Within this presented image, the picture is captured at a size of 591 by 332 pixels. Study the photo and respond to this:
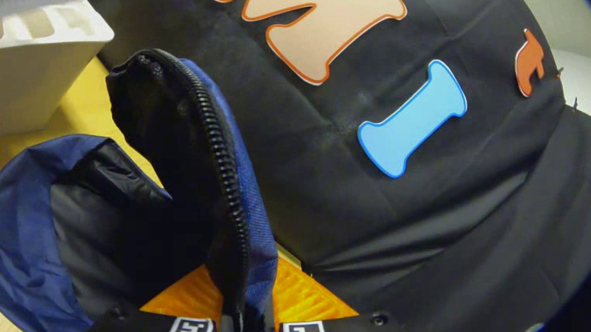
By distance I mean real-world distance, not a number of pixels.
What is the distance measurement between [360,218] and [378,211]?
0.151 ft

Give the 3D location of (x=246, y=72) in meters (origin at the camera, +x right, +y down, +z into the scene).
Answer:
(-0.092, -0.203, 0.439)

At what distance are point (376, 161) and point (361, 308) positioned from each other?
54.5 cm

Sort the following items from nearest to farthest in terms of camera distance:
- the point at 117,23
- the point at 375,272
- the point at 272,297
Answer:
the point at 272,297, the point at 117,23, the point at 375,272

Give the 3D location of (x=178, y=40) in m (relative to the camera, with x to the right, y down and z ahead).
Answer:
(-0.238, -0.296, 0.414)

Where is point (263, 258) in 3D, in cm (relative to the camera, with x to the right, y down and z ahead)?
(-1.2, 4.5, 9.8)

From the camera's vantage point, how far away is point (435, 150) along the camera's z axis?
0.51 metres

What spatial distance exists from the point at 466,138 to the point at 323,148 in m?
0.38

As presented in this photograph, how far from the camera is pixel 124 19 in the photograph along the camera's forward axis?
391 millimetres

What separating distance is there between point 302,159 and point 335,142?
3.01 inches

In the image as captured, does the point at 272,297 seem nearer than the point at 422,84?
Yes

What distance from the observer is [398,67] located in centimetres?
43.3

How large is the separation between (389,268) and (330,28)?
697 mm

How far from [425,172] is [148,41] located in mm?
724

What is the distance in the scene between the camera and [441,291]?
0.55 metres

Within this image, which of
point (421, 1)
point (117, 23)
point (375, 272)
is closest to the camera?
point (421, 1)

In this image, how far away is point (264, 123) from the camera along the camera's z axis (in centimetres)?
48.1

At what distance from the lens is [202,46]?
418 millimetres

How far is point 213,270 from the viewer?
0.332ft

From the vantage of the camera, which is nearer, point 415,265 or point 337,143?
point 337,143

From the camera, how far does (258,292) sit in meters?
0.09

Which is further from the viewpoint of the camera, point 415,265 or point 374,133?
point 415,265

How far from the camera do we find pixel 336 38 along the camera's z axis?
40.4 centimetres
